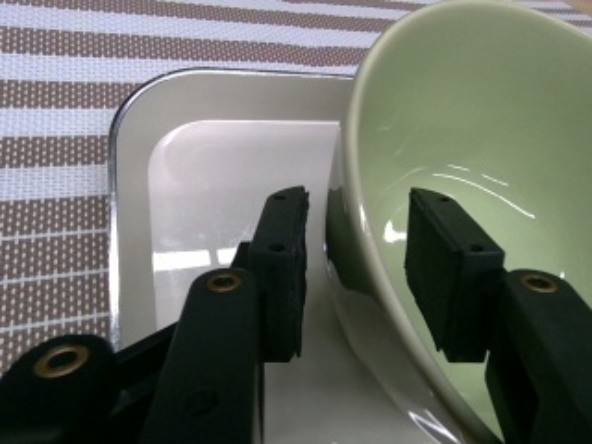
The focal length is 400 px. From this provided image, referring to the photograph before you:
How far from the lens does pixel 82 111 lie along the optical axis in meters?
0.14

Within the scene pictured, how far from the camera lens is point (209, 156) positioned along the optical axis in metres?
0.14

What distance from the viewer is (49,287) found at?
4.50 inches

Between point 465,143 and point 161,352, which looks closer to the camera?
point 161,352

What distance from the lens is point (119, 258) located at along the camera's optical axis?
104mm

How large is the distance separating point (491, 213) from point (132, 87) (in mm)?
135

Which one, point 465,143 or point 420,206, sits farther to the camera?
point 465,143

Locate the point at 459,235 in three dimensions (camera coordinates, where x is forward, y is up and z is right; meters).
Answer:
(0.073, -0.003, 0.031)

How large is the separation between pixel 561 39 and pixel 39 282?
16.2cm

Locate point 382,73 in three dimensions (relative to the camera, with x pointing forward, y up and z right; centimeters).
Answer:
(8.3, 3.1, 1.8)

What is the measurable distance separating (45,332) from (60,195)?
0.04 meters

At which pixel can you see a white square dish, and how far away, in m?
[208,167], 0.138 m

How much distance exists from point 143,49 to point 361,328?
13.9 cm

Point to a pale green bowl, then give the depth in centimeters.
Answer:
(539, 158), 13.1 centimeters

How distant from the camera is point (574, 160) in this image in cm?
12.7

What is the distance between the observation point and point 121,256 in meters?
0.11

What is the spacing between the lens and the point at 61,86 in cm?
14.2

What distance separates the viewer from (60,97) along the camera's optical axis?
14.0cm

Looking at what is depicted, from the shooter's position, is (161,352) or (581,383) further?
(161,352)
